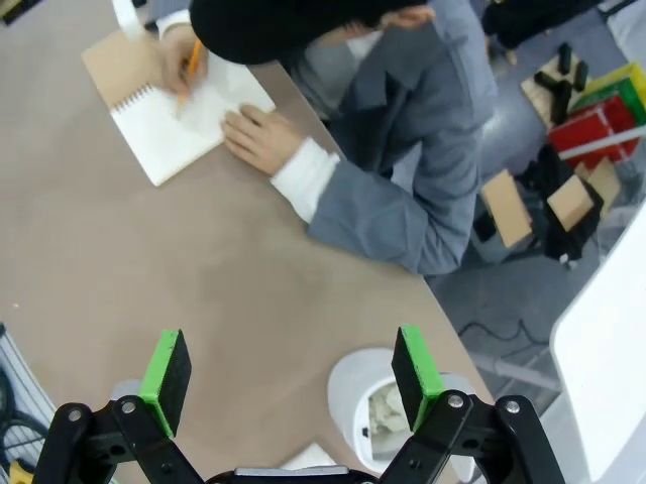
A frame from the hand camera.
Is pixel (x=530, y=143) less than 1000 millimetres from the camera?
A: Yes
B: No
=> B
which is nearer, pixel (x=253, y=256) or pixel (x=544, y=235)
A: pixel (x=253, y=256)
B: pixel (x=544, y=235)
=> A
Pixel (x=203, y=159) — depth?
A: 244 millimetres
B: 61 millimetres
C: 122 millimetres
D: 488 millimetres
=> D
how far apart pixel (x=203, y=159) and pixel (x=329, y=340)
A: 314 millimetres
B: 446 millimetres
=> A
what depth is pixel (x=329, y=340) at
A: 518 millimetres
B: 267 millimetres
C: 138 millimetres
=> A
what's the real distance pixel (x=544, y=235) to pixel (x=253, y=256)
A: 1185 millimetres
B: 2074 millimetres
=> A
